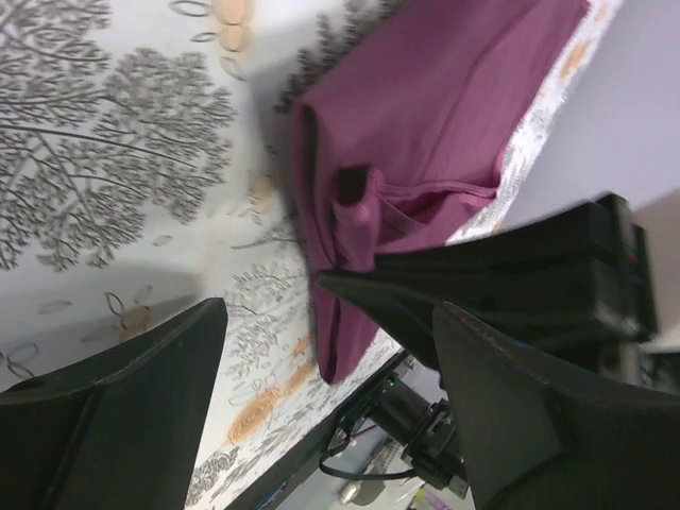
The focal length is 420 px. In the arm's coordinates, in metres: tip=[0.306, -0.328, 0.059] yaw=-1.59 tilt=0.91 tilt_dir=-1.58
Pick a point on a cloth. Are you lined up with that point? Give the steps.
Cloth: pixel (402, 132)
Where the gripper would land if it went straight down: (249, 256)
Gap right in the image ≈ 0.093 m
Gap up in the image ≈ 0.013 m
Image right, in the arm's axes = (cos(yaw), sin(yaw)) = (cos(-1.59), sin(-1.59)) = (-0.019, -1.000)
Image up, in the arm's axes = (-sin(yaw), cos(yaw)) = (1.000, -0.019)
Move = gap right * image right + gap up * image up = 0.093 * (-0.019, -1.000) + 0.013 * (1.000, -0.019) = (0.011, -0.093) m
New position = tip + move = (0.306, -0.328) + (0.011, -0.093) = (0.317, -0.421) m
Length of the move = sqrt(0.011^2 + (-0.093)^2) = 0.094 m
Lined up (within 0.02 m)? 0.094 >= 0.02, so no
